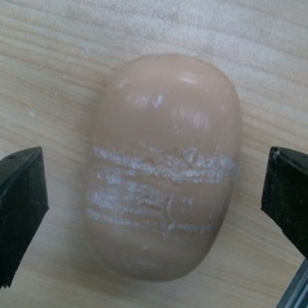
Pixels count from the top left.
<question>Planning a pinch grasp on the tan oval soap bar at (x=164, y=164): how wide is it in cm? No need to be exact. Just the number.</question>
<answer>5</answer>
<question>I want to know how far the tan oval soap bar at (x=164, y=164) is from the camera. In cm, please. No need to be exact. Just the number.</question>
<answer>10</answer>
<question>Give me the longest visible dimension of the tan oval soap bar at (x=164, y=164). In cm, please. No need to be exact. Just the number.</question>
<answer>8</answer>
